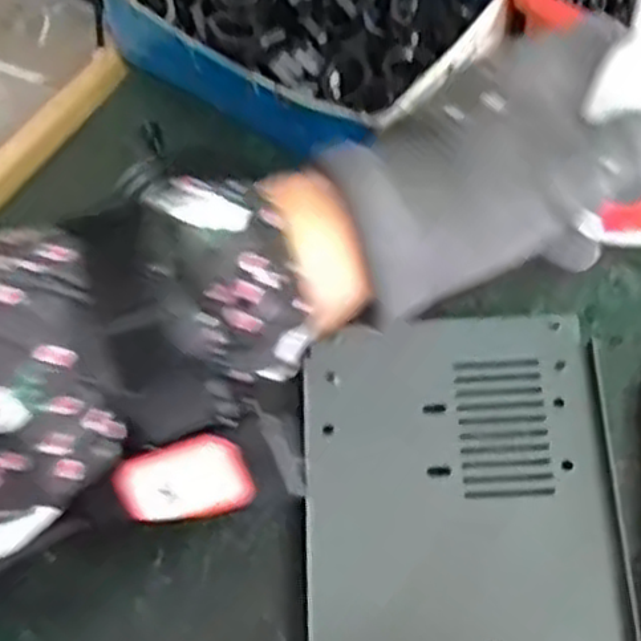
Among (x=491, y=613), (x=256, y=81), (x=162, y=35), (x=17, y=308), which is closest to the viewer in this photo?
(x=17, y=308)

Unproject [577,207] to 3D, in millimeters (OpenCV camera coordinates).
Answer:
(74, -32, 266)

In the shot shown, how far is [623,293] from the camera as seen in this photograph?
387mm

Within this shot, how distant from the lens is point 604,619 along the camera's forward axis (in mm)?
311

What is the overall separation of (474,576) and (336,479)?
0.206 feet

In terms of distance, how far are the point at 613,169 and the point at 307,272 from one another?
9.3 centimetres

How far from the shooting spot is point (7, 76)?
0.60 metres

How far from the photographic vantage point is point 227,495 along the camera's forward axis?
0.954 ft

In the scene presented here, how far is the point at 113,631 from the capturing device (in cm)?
33.4

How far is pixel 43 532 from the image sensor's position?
0.993 feet

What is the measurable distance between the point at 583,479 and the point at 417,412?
0.07 m

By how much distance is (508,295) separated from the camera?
394mm

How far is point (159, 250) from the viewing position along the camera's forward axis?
0.27 metres

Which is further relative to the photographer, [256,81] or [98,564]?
[256,81]

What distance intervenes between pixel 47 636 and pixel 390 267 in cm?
19.0

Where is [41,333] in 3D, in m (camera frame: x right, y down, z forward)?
(-0.079, 0.005, 0.265)

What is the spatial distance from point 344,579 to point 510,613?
61mm

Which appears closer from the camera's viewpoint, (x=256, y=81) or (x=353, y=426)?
(x=353, y=426)

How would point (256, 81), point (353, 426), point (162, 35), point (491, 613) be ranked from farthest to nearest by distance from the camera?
point (162, 35) → point (256, 81) → point (353, 426) → point (491, 613)

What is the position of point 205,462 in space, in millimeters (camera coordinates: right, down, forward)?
(-36, 45, 287)

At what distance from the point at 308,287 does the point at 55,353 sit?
7.6 centimetres

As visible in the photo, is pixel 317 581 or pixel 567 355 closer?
pixel 317 581

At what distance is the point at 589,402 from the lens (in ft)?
1.16
